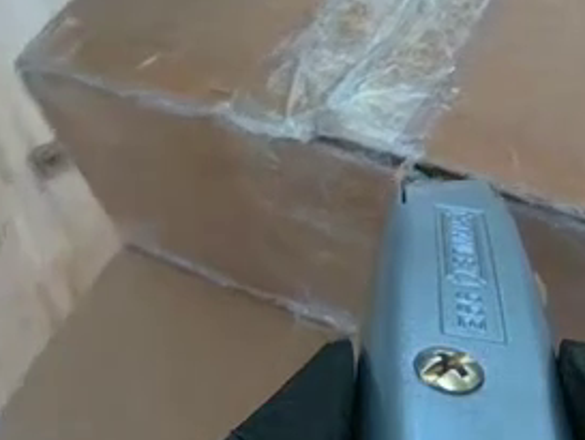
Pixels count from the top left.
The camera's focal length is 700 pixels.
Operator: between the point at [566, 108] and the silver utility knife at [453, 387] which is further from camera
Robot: The point at [566, 108], it's more distant.
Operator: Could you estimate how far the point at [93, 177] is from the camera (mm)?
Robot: About 261 mm from the camera.
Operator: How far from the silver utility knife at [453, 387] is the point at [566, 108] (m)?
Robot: Somewhere around 0.12 m.
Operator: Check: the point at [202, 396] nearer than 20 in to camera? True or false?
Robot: True
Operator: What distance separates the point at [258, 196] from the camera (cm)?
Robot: That's 22 cm.
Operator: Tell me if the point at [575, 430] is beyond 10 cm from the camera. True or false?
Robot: False
